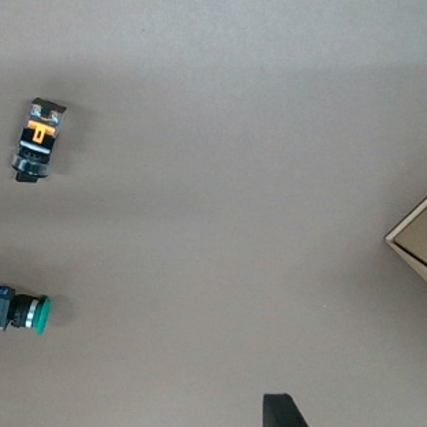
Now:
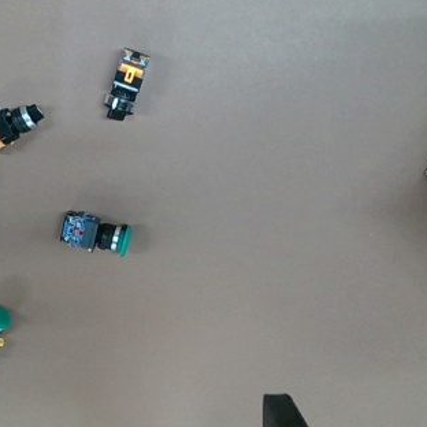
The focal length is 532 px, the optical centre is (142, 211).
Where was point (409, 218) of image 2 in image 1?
[367, 287]
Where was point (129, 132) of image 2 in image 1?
[44, 193]
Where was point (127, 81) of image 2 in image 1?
[37, 141]
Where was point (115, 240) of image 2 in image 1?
[30, 317]
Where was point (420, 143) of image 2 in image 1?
[381, 206]
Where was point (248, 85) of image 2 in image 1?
[183, 141]
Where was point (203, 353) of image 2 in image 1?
out of view
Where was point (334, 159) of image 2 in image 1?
[283, 224]
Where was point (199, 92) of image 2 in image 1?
[125, 148]
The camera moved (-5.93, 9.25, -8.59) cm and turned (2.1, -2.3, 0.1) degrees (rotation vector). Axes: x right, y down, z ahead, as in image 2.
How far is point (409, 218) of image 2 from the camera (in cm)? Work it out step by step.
Same point in image 1: (367, 287)
Lens distortion: small
Without the rotation = (367, 287) rotated by (-2.1, 2.3, -0.1) degrees = (394, 308)
Disparity in y = 308 - 218 = 90 px
Pixels from centre = 308 - 211 = 97 px
Depth = (focal length * move down - pixels from centre * move ahead) / disparity = (532 * 9.25 - 97 * (-8.59)) / 90 = (4921 - (-833.23)) / 90 = 5754.23 / 90 = 63.9 cm
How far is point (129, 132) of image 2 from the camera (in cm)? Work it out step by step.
Same point in image 1: (44, 193)
Lens distortion: small
Without the rotation = (44, 193) rotated by (-2.1, 2.3, -0.1) degrees = (66, 213)
Disparity in y = 213 - 132 = 81 px
Pixels from centre = 213 - 211 = 2 px
Depth = (focal length * move down - pixels from centre * move ahead) / disparity = (532 * 9.25 - 2 * (-8.59)) / 81 = (4921 - (-17.18)) / 81 = 4938.18 / 81 = 61.0 cm
